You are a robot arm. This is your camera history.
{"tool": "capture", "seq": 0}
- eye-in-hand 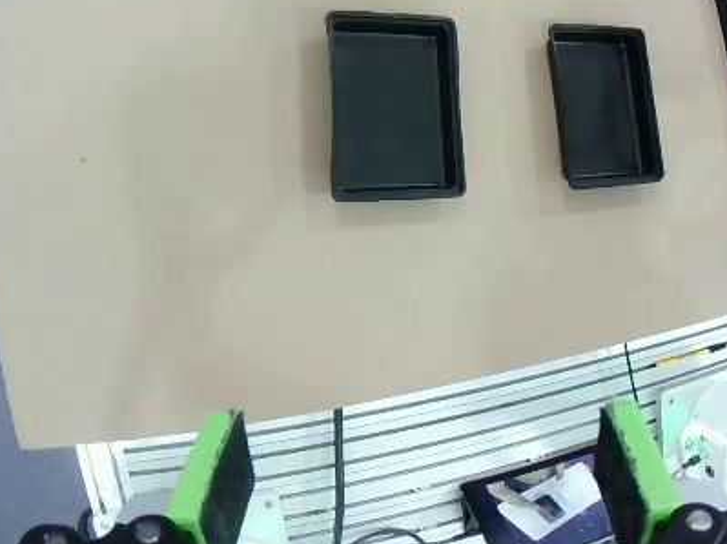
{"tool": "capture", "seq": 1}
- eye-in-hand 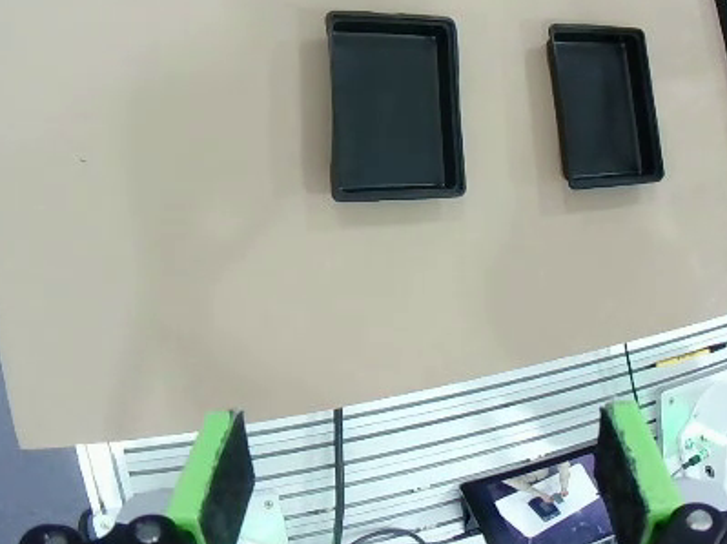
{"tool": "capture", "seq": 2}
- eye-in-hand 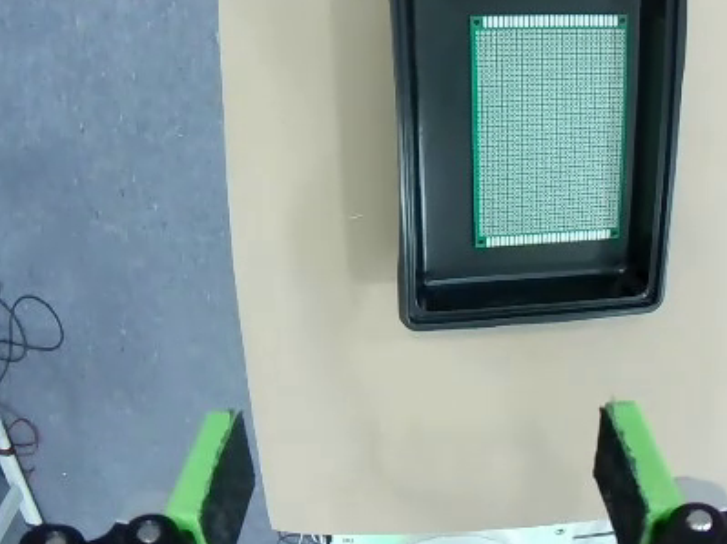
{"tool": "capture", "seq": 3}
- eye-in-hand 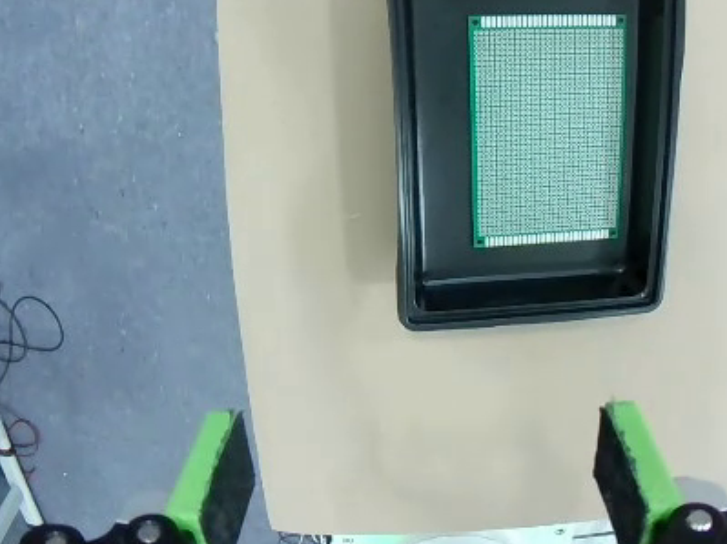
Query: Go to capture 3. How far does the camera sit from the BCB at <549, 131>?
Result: Approx. 313 mm.
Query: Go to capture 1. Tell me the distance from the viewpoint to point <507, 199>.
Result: Approx. 700 mm.
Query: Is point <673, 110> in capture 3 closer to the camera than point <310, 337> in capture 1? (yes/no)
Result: Yes.
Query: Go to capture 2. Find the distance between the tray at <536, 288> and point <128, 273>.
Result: Approx. 1144 mm.
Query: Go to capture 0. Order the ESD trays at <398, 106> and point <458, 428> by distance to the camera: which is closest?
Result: The ESD trays at <398, 106>.
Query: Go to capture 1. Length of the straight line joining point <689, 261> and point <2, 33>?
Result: Approx. 841 mm.
